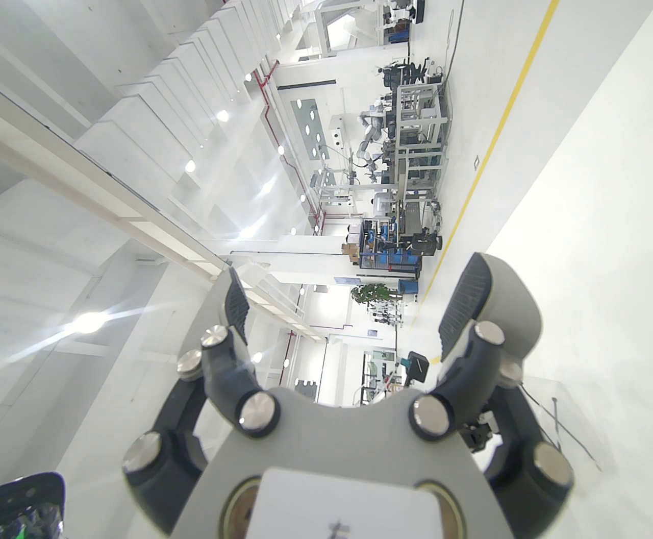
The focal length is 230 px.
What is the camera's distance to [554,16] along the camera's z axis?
132.0 centimetres

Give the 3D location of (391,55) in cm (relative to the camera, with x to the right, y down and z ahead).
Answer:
(181.0, -794.0, 916.4)

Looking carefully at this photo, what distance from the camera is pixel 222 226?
8.12m

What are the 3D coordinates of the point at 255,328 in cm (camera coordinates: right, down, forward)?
(-376.6, 318.2, 937.8)

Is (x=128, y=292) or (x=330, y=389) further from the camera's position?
(x=330, y=389)

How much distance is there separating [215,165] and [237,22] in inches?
171.90

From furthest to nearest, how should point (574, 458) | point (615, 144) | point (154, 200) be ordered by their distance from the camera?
point (154, 200) > point (574, 458) > point (615, 144)

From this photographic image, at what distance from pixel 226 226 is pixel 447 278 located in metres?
7.72

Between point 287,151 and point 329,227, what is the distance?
428.5 cm

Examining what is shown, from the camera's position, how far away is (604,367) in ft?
0.81

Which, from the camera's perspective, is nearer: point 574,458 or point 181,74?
point 574,458

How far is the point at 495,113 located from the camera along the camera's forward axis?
6.813ft

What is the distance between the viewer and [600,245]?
261 mm

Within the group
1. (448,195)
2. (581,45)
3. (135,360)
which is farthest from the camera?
(135,360)

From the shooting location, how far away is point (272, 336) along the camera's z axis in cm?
1027.9

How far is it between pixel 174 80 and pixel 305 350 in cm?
1091.7

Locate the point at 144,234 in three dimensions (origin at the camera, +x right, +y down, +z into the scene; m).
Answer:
(-5.123, -0.447, 5.755)

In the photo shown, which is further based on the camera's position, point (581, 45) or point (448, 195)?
point (448, 195)

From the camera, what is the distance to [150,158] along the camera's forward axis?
5504mm

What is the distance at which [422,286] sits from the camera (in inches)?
216.98

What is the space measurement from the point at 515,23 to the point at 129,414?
11071 mm

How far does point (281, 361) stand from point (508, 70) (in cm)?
1200.4

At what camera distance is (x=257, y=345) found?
949.6 cm
